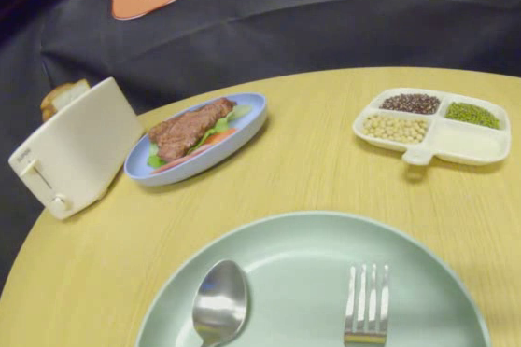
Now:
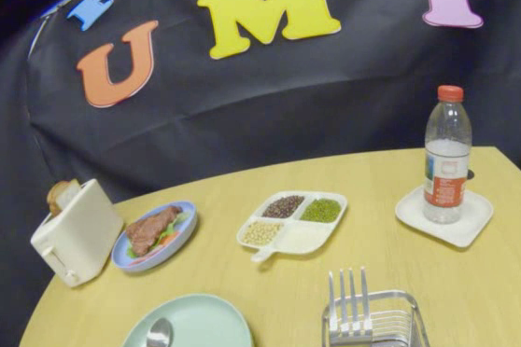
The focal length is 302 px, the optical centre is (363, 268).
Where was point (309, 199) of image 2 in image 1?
[445, 100]
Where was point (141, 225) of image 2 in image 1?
[174, 122]
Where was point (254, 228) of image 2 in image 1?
[378, 121]
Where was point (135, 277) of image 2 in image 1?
[163, 192]
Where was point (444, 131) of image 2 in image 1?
out of view
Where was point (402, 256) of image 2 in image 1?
out of view
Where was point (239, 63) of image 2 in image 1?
out of view
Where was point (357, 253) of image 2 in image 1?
out of view
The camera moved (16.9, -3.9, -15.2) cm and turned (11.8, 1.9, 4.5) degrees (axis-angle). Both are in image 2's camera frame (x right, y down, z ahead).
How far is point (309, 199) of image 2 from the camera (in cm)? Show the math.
Match in image 1: (445, 100)
Lens distortion: too large to triangulate
Depth ≈ 50.1 cm
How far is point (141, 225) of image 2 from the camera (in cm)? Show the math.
Match in image 1: (174, 122)
Lens distortion: too large to triangulate
Depth ≈ 47.6 cm
